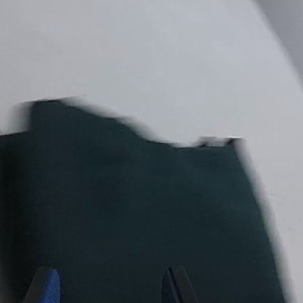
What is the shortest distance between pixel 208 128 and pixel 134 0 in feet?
0.651

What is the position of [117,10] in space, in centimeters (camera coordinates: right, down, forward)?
(-3.7, -16.7, 39.6)

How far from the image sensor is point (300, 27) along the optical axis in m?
1.771

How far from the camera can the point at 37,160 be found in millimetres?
188

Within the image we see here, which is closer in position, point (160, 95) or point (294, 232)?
point (160, 95)

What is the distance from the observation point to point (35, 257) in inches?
6.23

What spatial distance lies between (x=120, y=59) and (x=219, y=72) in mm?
224

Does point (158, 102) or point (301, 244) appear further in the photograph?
point (301, 244)

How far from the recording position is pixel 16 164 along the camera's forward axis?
0.184 metres

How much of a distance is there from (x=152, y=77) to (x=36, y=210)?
23.3 cm

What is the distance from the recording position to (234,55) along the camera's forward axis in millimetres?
630

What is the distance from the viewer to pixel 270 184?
1.481ft

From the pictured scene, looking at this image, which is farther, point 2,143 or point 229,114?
point 229,114

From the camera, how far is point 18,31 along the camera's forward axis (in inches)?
10.19

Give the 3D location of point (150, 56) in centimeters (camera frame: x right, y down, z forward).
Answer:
(0.0, -10.8, 39.3)

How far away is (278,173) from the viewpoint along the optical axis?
493 millimetres

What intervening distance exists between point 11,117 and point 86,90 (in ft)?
0.264

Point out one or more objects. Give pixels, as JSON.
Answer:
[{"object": "dark green garment", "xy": [133, 222]}]
